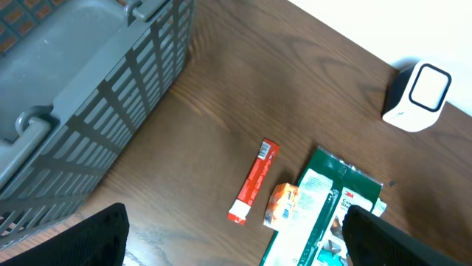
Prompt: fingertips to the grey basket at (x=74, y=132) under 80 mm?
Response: No.

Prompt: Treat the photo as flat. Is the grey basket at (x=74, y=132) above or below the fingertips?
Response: Above.

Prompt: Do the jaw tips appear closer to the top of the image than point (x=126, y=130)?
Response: No.

